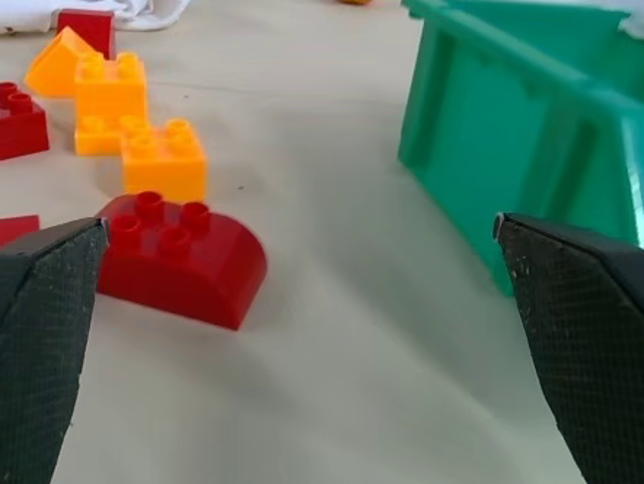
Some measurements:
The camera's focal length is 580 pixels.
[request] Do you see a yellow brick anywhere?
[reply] yes
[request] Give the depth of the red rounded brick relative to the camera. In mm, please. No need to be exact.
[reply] 173 mm
